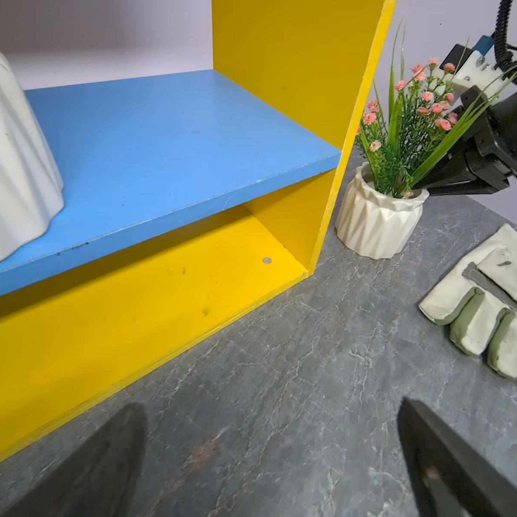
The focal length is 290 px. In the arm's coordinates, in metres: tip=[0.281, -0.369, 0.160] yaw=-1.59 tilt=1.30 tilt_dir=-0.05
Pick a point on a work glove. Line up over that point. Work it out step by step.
Work glove: pixel (513, 308)
Spot straight below the gripper: (243, 506)
Offset right in the image ≈ 0.289 m
Offset up in the image ≈ 0.164 m
Image right, in the arm's axes = (cos(yaw), sin(yaw)) = (cos(-1.59), sin(-1.59)) = (-0.019, -1.000)
Image up, in the arm's axes = (-sin(yaw), cos(yaw)) = (1.000, -0.019)
Move = offset right · image right + offset up · image up = 0.289 · (-0.019, -1.000) + 0.164 · (1.000, -0.019) = (0.159, -0.292) m
Target = tip + move = (0.281, -0.369) + (0.159, -0.292) = (0.440, -0.661) m
Distance to move = √(0.159² + (-0.292)²) = 0.332 m
Lined up to begin with (within 0.02 m)? 0.332 ≥ 0.02, so no
